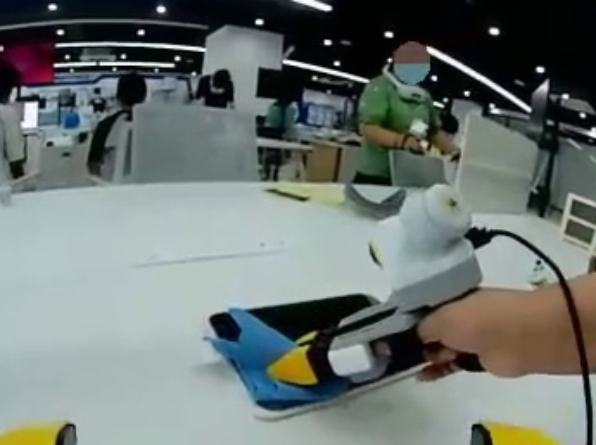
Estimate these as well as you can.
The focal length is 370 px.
How far away from the viewer does the surface at 287,37 sit (centimeters)? Return JSON.
Answer:
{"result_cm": 609.5}
How far away from the viewer does the surface at 463,297 sit (centimeters)? Return JSON.
Answer:
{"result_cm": 23.2}
How far away from the viewer does the surface at 139,413 sit (centimeters)? Return JSON.
Answer:
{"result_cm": 24.2}
How far away from the viewer does the surface at 37,437 sit (centimeters)? Return JSON.
Answer:
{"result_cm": 7.1}
